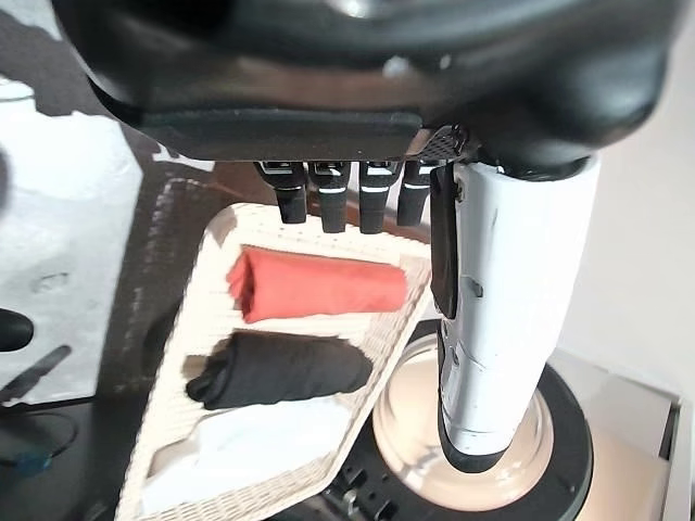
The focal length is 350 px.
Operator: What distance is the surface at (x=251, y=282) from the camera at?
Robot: It's roughly 31.3 centimetres from the lens.
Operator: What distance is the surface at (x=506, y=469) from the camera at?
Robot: It's roughly 50.7 centimetres from the lens.
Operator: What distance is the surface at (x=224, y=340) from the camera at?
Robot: It's roughly 34.6 centimetres from the lens.
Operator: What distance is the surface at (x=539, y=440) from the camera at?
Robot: It's roughly 53.3 centimetres from the lens.
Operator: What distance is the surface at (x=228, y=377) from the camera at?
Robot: It's roughly 33.1 centimetres from the lens.
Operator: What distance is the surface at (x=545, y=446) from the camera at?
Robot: It's roughly 52.5 centimetres from the lens.
